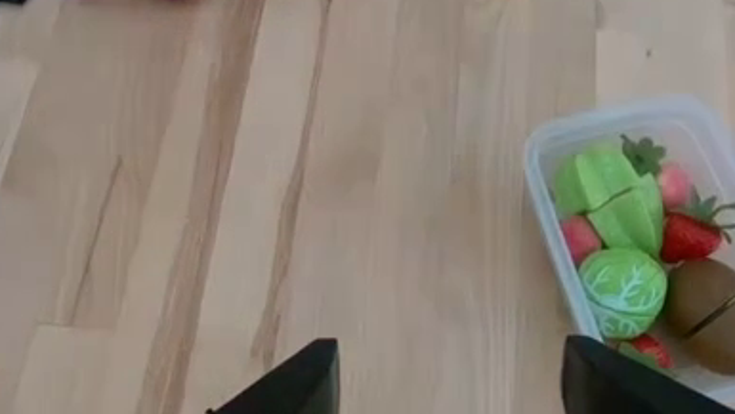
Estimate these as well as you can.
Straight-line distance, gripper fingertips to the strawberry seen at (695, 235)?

about 0.293 meters

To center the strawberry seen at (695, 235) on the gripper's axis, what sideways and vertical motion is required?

right: 0.163 meters, down: 0.056 meters

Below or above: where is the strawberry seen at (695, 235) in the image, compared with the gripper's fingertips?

above

